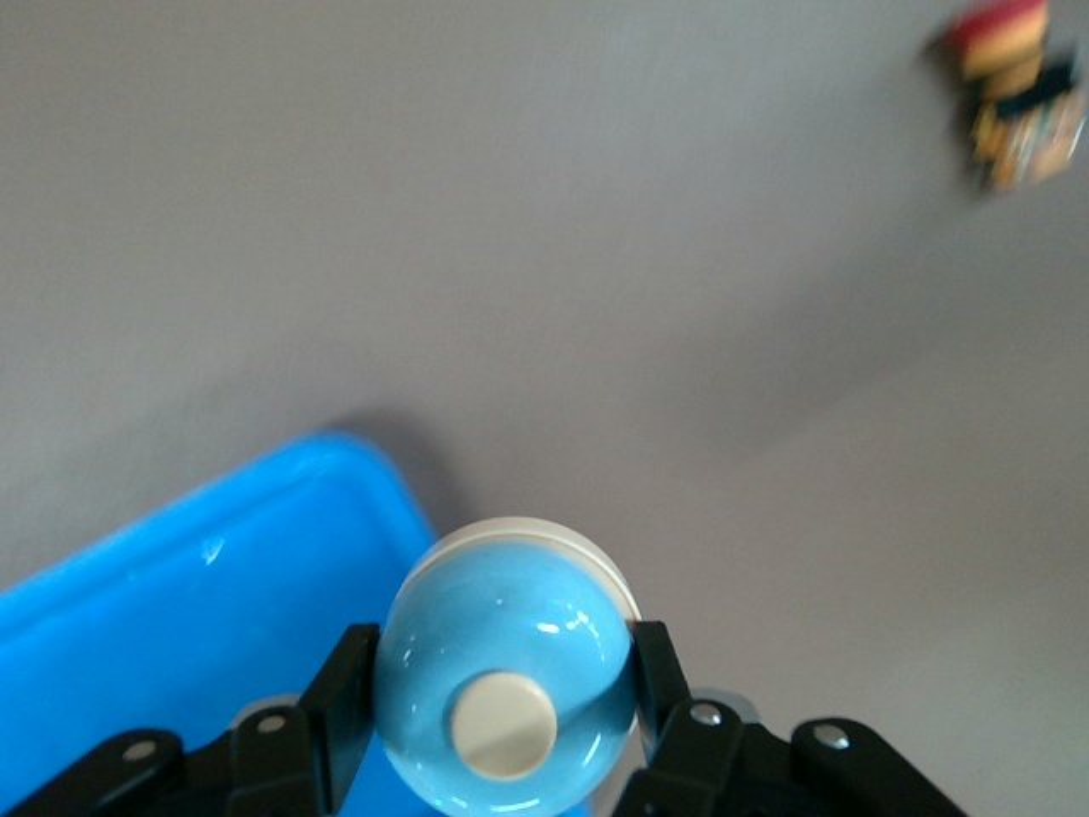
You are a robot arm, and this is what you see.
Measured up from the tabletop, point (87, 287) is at 0.0 in.
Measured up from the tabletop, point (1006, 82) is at 0.9 in.
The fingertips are 6.6 in off the tabletop.
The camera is 12.6 in above the tabletop.
